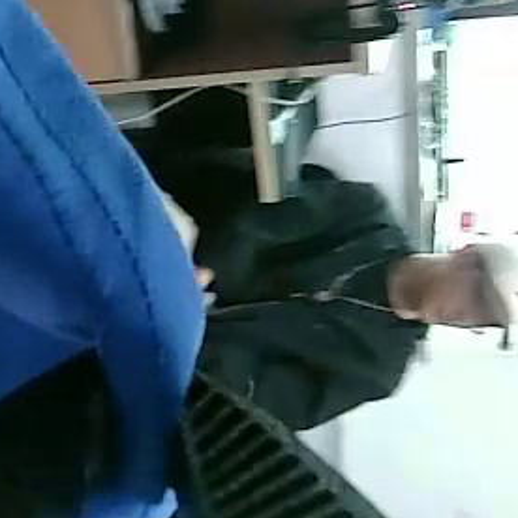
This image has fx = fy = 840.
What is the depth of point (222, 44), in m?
1.294
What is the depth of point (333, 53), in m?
1.164
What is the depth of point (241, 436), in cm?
11.3
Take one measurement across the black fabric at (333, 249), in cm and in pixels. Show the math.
True span ≈ 42.5 cm
Opposite edges: (214, 284), (400, 230)
Apparent span = √((400 − 214)² + (284 − 230)²) = 194 px
